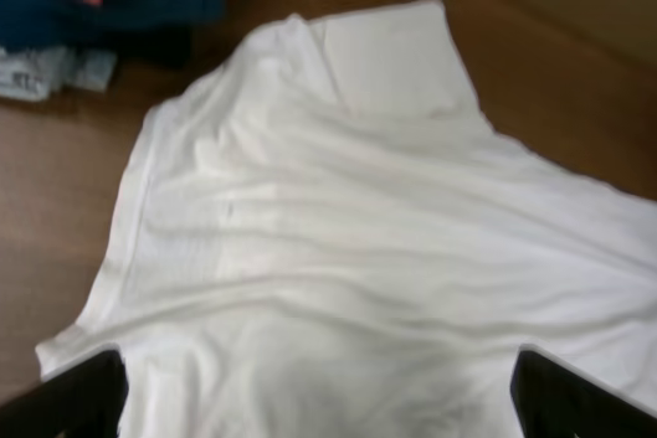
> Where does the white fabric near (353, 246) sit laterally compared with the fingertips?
Looks like 2.8 centimeters right.
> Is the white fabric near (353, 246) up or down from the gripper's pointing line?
Go down.
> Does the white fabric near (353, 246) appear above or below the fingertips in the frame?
In the frame, the white fabric near (353, 246) is above the fingertips.
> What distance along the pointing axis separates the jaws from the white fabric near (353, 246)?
Something like 24.9 centimeters.
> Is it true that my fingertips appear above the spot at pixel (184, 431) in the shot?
Yes.
